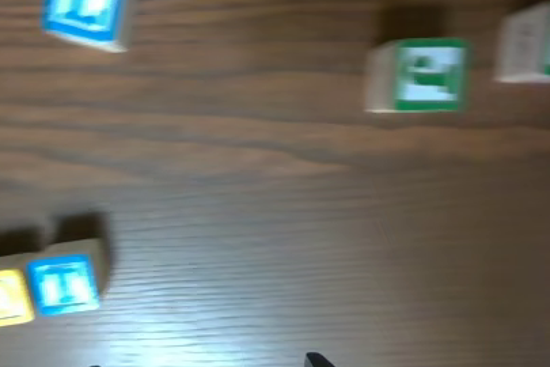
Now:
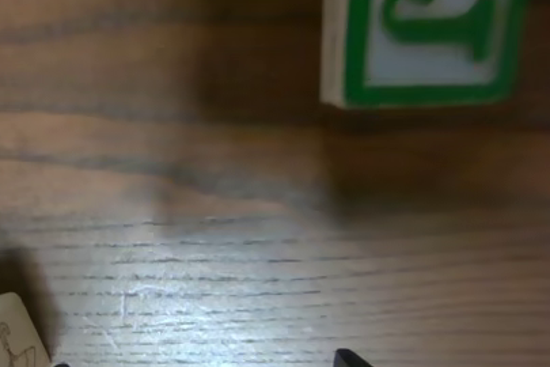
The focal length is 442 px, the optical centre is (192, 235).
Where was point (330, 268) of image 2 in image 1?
[373, 202]
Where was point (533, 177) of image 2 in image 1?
[474, 151]
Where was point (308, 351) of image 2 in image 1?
[360, 253]
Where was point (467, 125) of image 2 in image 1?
[442, 124]
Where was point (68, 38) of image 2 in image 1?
[238, 77]
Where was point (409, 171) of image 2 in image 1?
[414, 148]
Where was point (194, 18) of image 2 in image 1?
[307, 68]
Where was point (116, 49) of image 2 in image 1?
[264, 83]
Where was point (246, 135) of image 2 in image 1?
[331, 129]
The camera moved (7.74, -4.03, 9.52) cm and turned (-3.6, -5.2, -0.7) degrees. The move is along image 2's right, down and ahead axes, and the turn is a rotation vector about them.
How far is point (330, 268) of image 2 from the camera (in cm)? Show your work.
Match in image 1: (373, 202)
Lens distortion: small
Corrected for the turn = (373, 202) rotated by (3.6, 5.2, 0.7) degrees = (424, 174)
Shift in x = 424 - 330 = 94 px
Pixels from centre = 424 - 192 = 232 px
Depth = (focal length * move right - pixels from centre * move ahead) / shift = (442 * 7.74 - 232 * 9.52) / 94 = (3421.08 - 2208.64) / 94 = 1212.44 / 94 = 12.9 cm
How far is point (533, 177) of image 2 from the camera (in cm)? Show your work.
Match in image 1: (474, 151)
Lens distortion: small
Corrected for the turn = (474, 151) rotated by (3.6, 5.2, 0.7) degrees = (540, 119)
Shift in y = 119 - 177 = -58 px
Pixels from centre = 119 - 235 = -116 px
Depth = (focal length * move down - pixels from centre * move ahead) / shift = (442 * (-4.03) - (-116) * 9.52) / (-58) = (-1781.26 - (-1104.32)) / (-58) = -676.94 / (-58) = 11.7 cm
